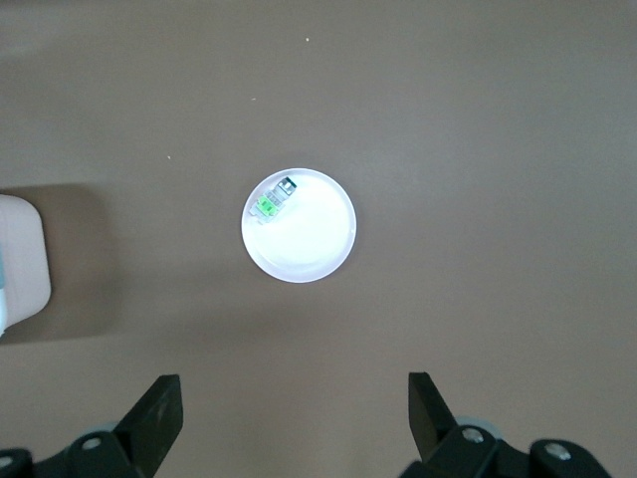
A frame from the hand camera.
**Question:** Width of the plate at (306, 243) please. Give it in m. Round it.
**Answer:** 0.18

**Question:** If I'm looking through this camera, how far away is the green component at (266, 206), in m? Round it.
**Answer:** 0.61

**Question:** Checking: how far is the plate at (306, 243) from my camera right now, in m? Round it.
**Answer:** 0.64

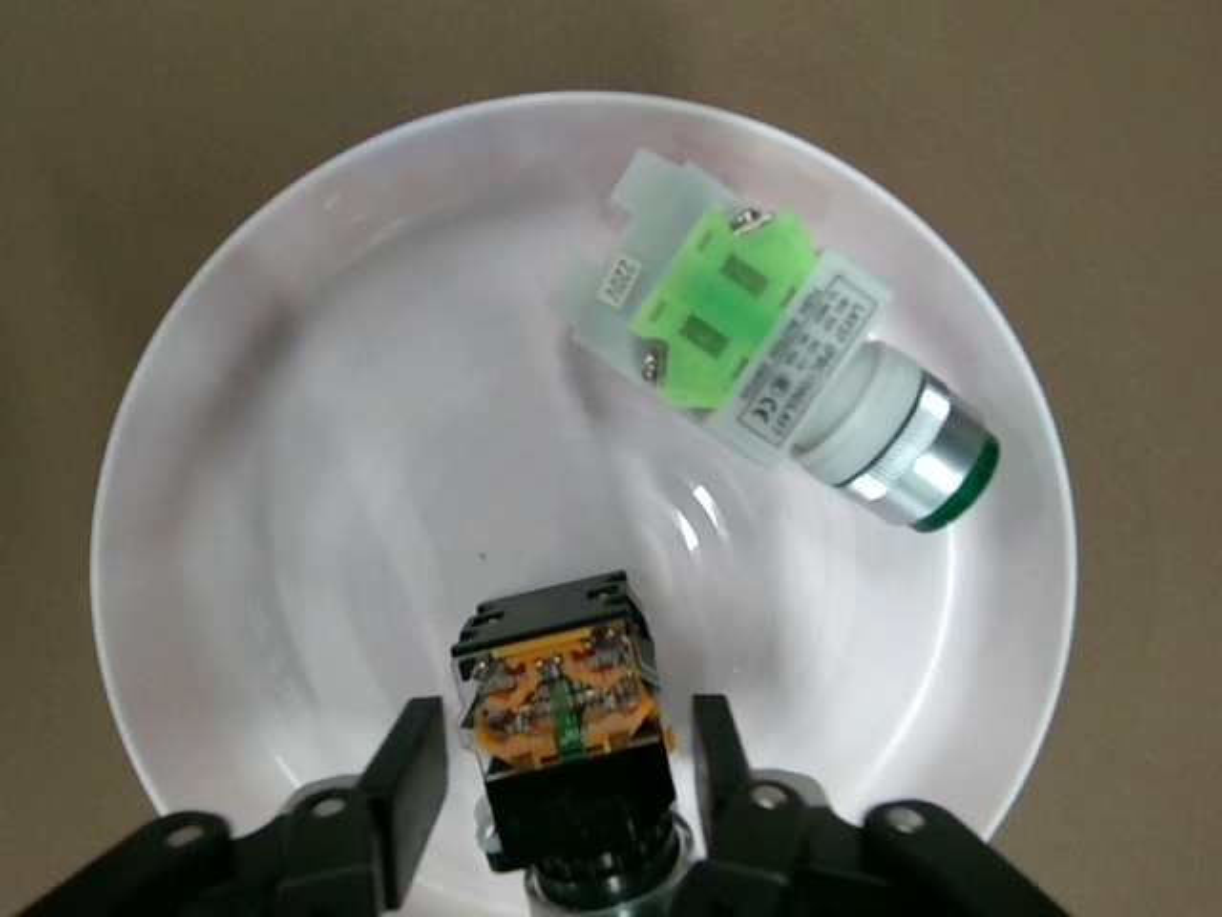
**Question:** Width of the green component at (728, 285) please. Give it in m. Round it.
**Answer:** 0.02

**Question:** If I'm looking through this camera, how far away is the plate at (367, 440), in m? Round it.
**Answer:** 0.15

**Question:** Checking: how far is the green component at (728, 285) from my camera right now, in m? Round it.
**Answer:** 0.12

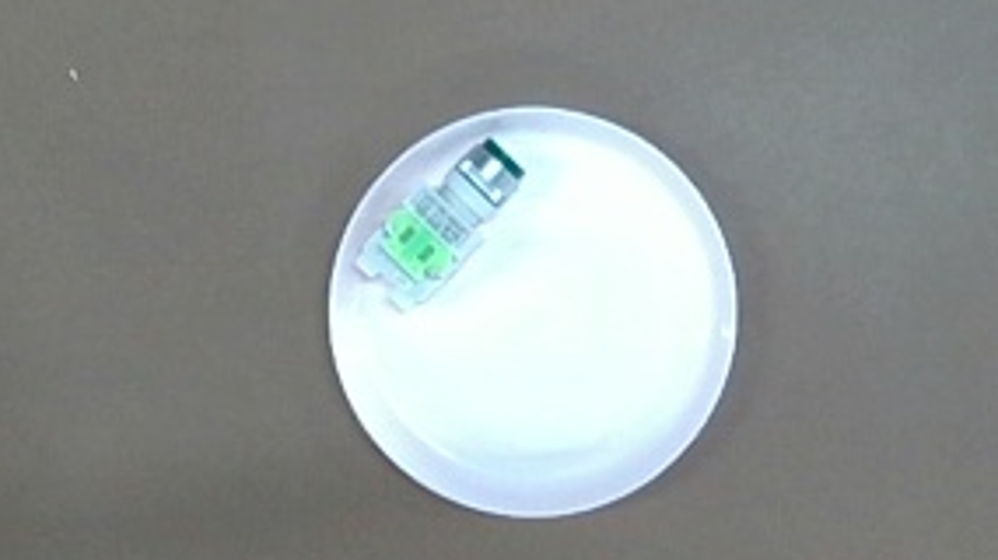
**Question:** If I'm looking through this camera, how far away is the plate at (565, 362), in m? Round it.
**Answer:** 0.63

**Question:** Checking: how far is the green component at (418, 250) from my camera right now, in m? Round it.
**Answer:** 0.60

